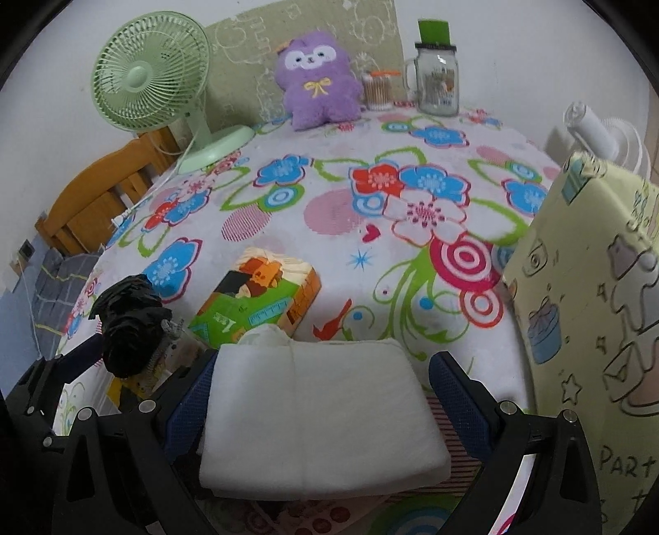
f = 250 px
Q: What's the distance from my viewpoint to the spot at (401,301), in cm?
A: 14.7 cm.
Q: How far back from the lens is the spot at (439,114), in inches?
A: Close to 13.1 in.
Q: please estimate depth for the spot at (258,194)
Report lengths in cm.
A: 25.7 cm from the camera.
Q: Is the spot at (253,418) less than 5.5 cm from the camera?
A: No.
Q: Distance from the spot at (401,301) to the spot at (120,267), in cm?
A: Somewhere around 32.6 cm.
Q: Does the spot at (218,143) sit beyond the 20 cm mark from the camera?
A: Yes.
